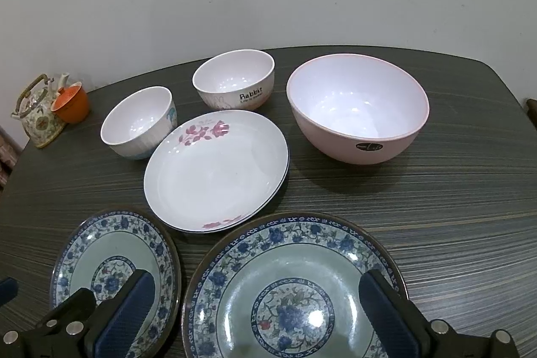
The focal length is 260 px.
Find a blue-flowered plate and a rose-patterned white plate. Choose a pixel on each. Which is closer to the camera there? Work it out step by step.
Blue-flowered plate: at (282, 344), depth ~ 19.5 cm
Rose-patterned white plate: at (220, 165), depth ~ 30.5 cm
Comparison: 19.5 < 30.5
Closer to the camera: blue-flowered plate
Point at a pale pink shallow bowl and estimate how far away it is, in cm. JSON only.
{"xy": [360, 109], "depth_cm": 28.9}
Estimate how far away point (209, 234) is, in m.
0.27
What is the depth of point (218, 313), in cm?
21.4
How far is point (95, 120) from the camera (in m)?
0.44
